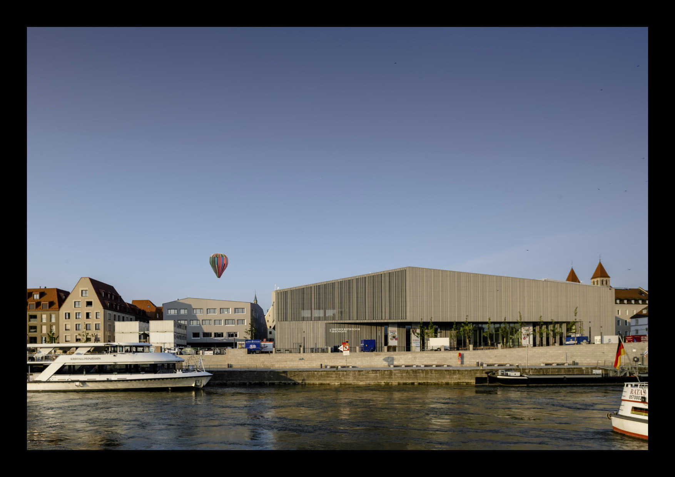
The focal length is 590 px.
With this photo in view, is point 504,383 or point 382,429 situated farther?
point 504,383

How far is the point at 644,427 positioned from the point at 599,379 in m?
35.0

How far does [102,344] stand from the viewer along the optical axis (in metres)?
59.2

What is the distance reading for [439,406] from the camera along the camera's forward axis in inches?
1751

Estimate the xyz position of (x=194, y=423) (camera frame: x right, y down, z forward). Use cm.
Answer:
(-888, 1152, 3678)

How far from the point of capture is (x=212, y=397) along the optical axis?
175ft

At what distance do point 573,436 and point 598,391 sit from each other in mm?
27161

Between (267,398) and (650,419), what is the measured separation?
47521 mm

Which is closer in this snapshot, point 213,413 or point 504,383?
point 213,413

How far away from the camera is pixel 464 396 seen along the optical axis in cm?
5150

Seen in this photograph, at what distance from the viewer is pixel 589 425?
35.1 m

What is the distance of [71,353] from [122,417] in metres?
25.6

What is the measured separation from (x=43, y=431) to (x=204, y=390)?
2652 centimetres

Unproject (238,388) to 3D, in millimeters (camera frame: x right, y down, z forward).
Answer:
(-10522, 15895, 62438)

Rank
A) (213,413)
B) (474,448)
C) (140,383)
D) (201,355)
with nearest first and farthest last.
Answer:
(474,448) < (213,413) < (140,383) < (201,355)

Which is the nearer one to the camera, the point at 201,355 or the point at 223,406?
the point at 223,406

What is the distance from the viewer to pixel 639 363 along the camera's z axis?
7712 centimetres

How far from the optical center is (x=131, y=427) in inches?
1393

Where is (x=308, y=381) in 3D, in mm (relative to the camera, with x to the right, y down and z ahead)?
(-3316, 16105, 66500)

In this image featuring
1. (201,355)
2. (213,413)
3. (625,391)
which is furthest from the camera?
(201,355)

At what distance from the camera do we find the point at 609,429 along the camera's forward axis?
33.8 meters

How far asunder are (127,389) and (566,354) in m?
54.7

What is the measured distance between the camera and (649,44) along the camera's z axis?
675 cm
